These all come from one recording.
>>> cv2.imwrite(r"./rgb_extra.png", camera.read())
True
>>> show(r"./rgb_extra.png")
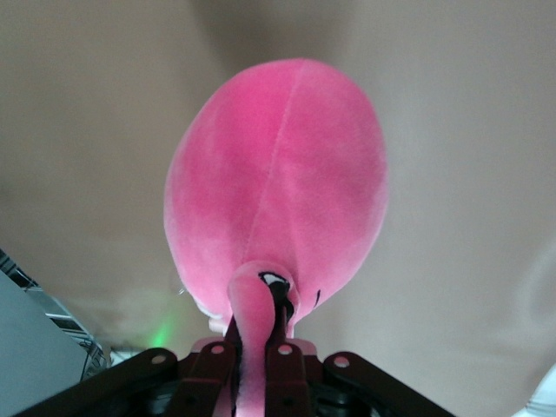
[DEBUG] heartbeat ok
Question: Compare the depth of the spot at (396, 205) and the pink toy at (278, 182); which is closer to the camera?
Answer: I'd say the pink toy at (278, 182).

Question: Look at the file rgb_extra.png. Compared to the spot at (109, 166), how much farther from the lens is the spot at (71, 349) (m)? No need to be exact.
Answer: About 0.53 metres further away.

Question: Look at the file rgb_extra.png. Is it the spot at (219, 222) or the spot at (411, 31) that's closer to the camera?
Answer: The spot at (219, 222), by the look of it.

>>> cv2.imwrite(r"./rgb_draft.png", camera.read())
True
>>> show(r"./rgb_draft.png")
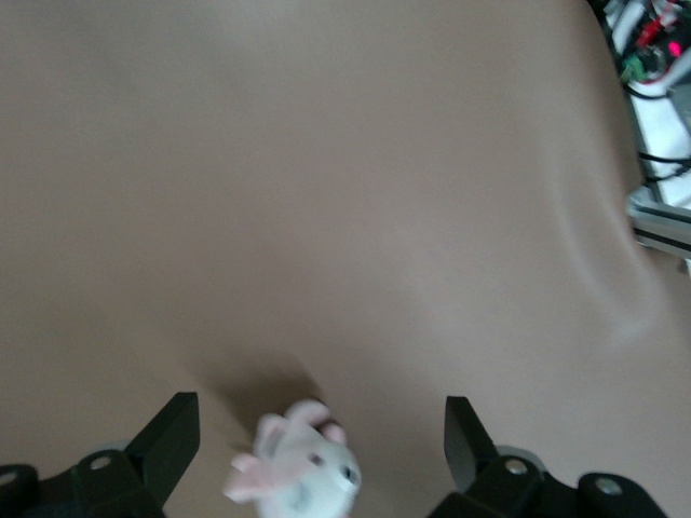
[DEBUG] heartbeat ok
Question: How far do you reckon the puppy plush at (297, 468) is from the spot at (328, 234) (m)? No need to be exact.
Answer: That's roughly 0.26 metres.

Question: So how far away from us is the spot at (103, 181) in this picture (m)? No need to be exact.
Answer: The camera is 0.46 metres from the spot at (103, 181).

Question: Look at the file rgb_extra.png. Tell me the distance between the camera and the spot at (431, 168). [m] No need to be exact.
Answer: Approximately 0.41 metres.

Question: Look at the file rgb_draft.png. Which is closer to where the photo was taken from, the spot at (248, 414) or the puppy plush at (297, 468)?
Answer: The puppy plush at (297, 468) is closer to the camera.

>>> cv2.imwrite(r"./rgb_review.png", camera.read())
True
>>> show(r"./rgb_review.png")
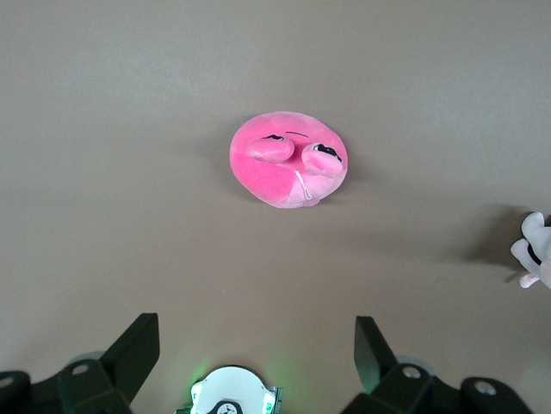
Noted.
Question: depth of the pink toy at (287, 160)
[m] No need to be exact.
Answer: 0.46 metres from the camera.

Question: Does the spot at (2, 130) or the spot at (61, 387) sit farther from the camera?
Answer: The spot at (2, 130), it's more distant.

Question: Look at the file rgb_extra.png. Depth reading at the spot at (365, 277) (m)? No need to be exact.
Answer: Roughly 0.58 metres.

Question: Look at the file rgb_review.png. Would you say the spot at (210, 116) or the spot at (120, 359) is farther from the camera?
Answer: The spot at (210, 116) is further away.

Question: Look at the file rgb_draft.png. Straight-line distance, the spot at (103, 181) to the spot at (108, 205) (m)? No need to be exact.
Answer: 0.03 metres

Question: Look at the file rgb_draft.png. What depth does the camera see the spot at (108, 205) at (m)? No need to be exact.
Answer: Estimated at 0.47 metres.

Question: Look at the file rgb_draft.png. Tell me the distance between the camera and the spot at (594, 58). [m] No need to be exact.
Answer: Approximately 0.45 metres.

